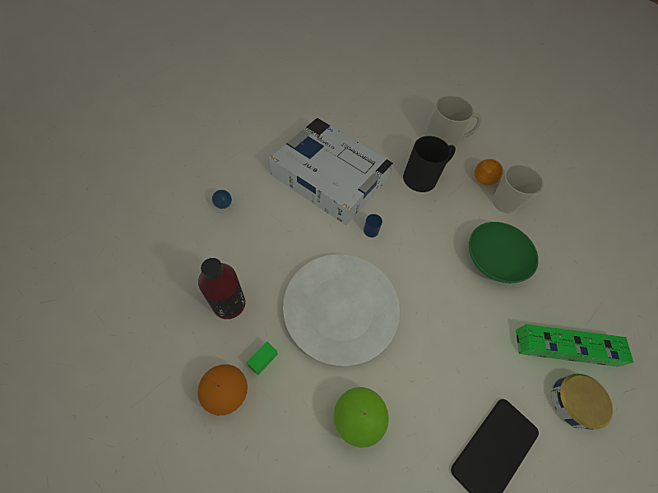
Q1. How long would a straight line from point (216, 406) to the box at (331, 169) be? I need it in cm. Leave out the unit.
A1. 49.2

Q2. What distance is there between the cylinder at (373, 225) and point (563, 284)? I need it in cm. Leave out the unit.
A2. 40.4

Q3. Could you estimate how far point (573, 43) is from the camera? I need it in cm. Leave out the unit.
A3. 117.7

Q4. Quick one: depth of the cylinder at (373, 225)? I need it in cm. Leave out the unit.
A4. 73.5

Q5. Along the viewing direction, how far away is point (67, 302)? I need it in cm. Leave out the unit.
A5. 65.6

